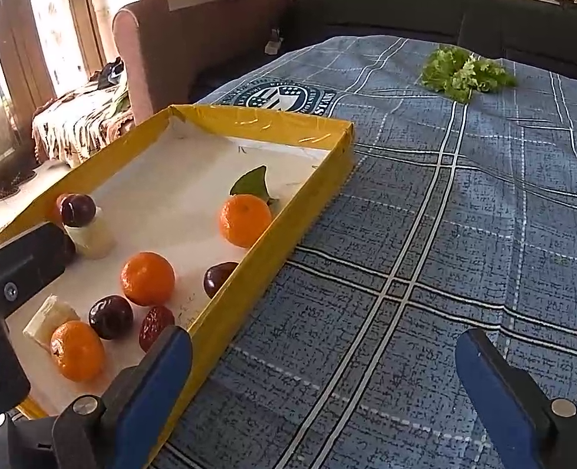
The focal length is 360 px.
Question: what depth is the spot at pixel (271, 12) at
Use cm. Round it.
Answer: Approximately 155 centimetres

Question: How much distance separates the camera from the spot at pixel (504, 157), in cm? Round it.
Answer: Approximately 31 centimetres

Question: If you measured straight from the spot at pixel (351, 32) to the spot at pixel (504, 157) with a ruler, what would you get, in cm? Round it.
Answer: Approximately 139 centimetres

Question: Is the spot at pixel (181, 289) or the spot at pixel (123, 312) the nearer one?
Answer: The spot at pixel (123, 312)

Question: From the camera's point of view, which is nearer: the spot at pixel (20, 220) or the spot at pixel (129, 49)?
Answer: The spot at pixel (20, 220)

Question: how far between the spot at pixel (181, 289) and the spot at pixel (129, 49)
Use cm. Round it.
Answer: Approximately 133 centimetres

